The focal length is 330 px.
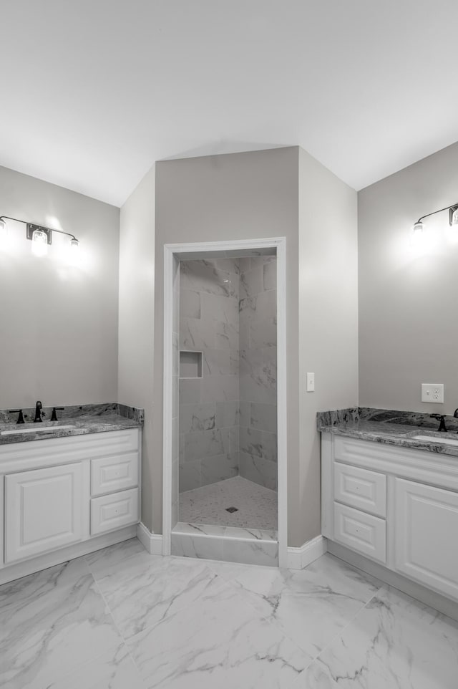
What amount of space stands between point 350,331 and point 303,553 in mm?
1523

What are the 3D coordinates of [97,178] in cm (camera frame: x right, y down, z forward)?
(-101, -127, 251)

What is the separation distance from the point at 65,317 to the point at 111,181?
1.13 m

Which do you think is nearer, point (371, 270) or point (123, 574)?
point (123, 574)

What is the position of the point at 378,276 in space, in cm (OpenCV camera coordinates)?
(110, -50, 242)

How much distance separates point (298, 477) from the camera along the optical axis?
207cm

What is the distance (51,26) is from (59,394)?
7.10 ft

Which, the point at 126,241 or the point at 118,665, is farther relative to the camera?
the point at 126,241

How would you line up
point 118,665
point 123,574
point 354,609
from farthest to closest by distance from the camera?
point 123,574 → point 354,609 → point 118,665

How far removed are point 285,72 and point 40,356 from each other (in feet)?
7.79

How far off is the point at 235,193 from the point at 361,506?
6.98 ft

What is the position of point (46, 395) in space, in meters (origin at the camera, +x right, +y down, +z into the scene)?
(-1.38, 0.39, 2.48)

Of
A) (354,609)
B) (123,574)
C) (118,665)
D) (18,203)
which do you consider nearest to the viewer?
(118,665)

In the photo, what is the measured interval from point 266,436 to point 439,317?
1.88 metres

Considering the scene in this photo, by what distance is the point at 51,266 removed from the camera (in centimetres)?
254

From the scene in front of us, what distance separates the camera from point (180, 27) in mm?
1398

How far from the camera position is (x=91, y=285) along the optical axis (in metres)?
2.73

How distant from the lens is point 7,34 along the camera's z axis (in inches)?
55.8

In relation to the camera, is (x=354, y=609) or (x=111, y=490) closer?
(x=354, y=609)

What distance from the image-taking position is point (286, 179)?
212cm

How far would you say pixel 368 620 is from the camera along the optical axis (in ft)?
5.24

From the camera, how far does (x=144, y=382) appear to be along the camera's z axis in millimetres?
2373

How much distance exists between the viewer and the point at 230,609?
65.9 inches
